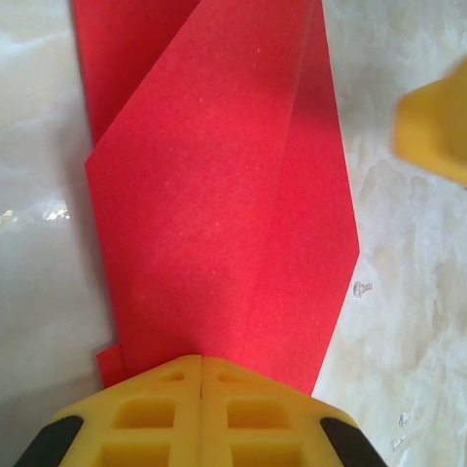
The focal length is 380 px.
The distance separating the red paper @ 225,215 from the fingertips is four centimetres.
